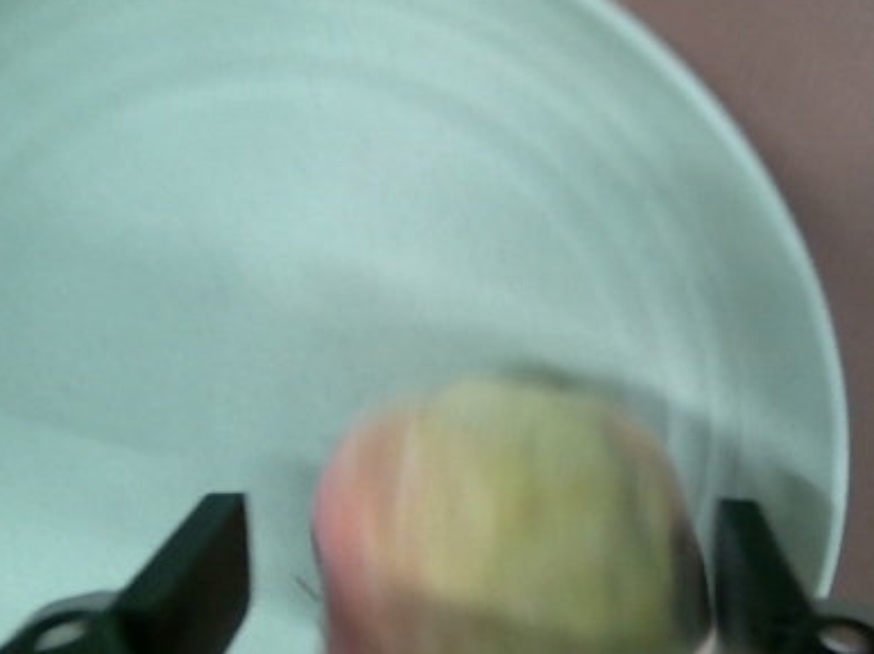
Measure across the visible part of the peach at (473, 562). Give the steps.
Actual size ≈ 6.4 cm
Opposite edges: (320, 562), (703, 562)
Apparent size = 703 − 320 = 383 px
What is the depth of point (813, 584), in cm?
16.4
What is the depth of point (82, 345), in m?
0.18
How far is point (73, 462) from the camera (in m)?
0.19
